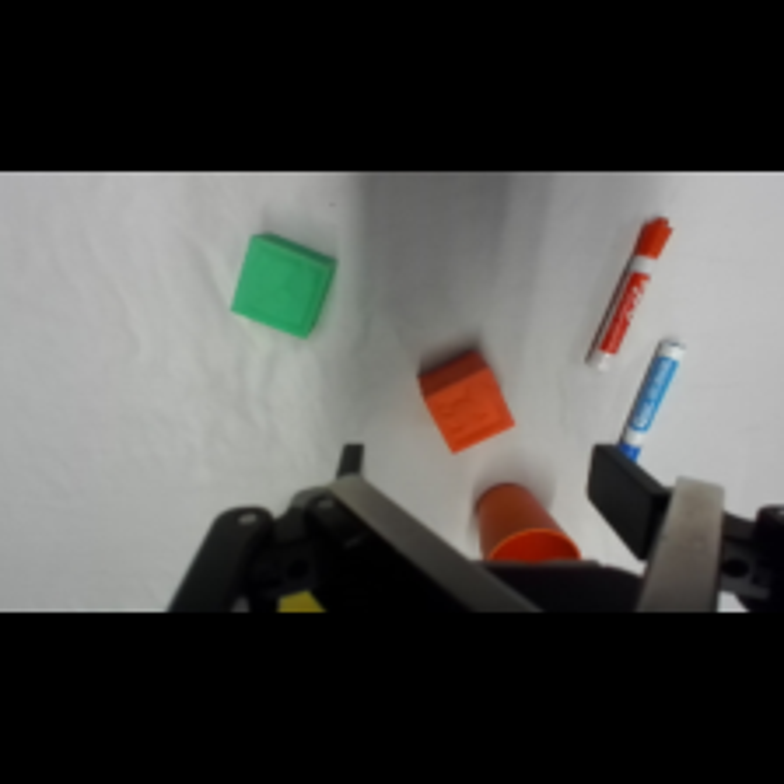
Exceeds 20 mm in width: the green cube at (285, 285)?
Yes.
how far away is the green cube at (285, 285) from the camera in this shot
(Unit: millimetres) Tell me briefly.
The camera is 297 mm from the green cube at (285, 285).
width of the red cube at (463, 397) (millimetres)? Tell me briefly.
I'd say 57 mm.
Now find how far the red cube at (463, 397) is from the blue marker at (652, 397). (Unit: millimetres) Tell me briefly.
Just about 182 mm.
